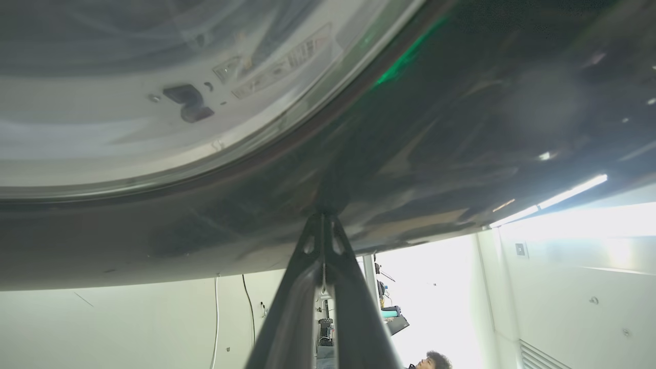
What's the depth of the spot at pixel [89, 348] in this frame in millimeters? 496 mm
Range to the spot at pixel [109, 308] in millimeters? 566 mm
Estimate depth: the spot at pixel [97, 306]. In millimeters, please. 537 mm
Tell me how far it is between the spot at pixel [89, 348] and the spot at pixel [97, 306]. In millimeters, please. 84 mm
